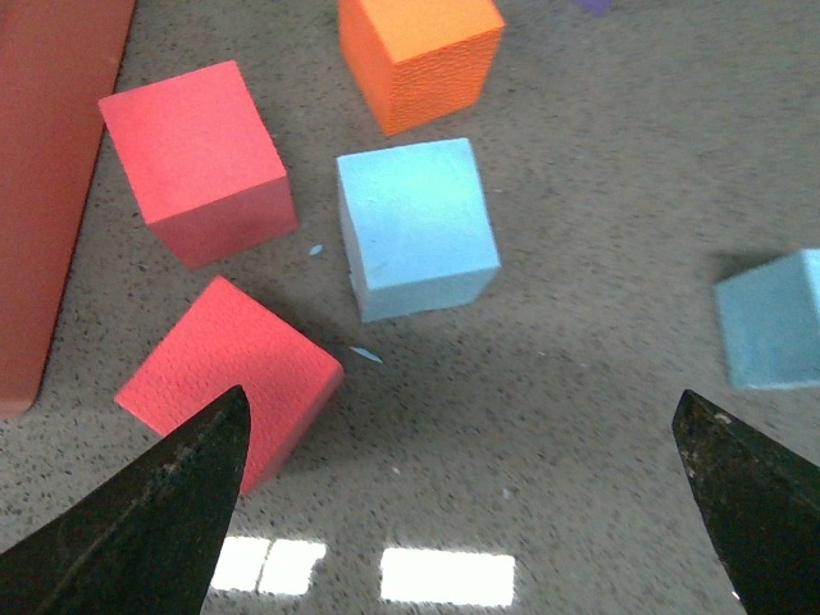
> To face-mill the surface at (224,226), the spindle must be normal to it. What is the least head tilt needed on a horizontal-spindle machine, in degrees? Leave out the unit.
0
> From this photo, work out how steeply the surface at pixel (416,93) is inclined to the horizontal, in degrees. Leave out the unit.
90
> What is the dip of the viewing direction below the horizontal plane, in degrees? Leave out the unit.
73
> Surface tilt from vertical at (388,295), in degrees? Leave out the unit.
0
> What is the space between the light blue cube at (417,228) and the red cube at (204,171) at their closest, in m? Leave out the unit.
0.02
